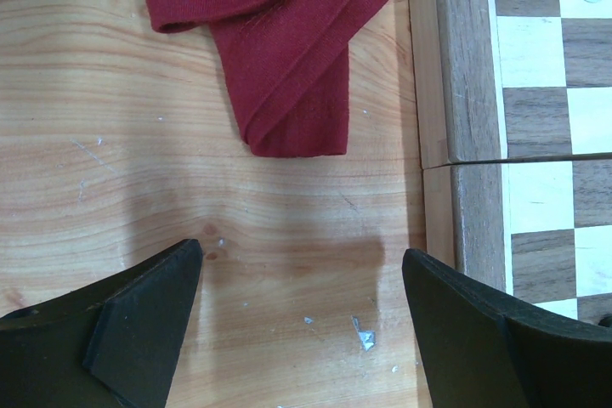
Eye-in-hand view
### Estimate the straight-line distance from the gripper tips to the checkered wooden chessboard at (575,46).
Approx. 5.7 in.

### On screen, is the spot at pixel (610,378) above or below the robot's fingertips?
Below.

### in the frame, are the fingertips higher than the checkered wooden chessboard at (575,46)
No.

